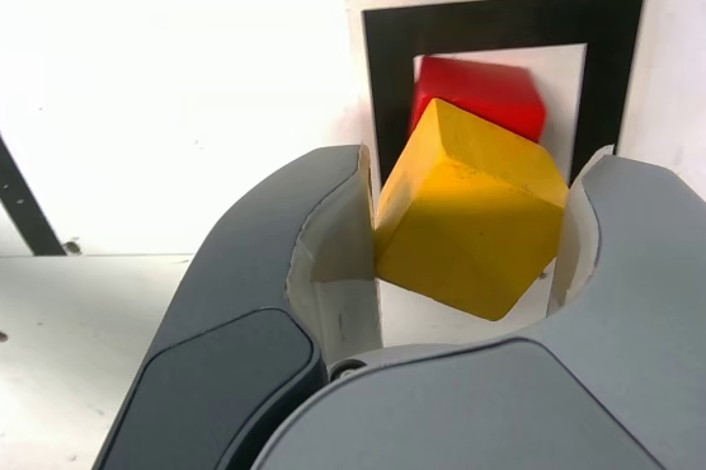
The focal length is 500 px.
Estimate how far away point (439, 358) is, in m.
0.061
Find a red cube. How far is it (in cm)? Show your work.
Pixel: (484, 95)
Opposite edges: (415, 91), (545, 105)
Apparent span = √((545 - 415)² + (105 - 91)²) = 131 px
Real span ≈ 4.1 cm
Distance = focal length × real span / apparent span = 500 × 4.1 / 131 = 15.6 cm
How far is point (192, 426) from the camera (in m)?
0.062
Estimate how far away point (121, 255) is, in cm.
25.6
